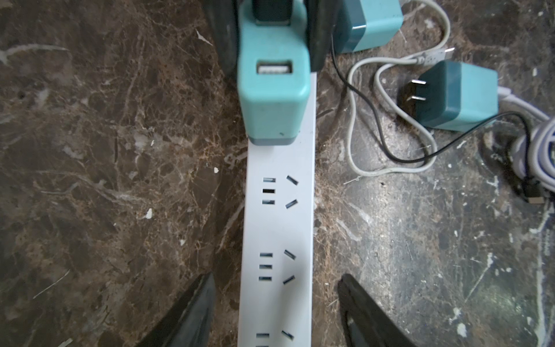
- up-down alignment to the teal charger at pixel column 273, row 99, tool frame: up: 8 centimeters
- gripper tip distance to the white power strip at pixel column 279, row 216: 3 centimeters
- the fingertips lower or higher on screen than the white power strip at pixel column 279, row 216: lower
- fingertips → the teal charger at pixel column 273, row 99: 8 centimeters
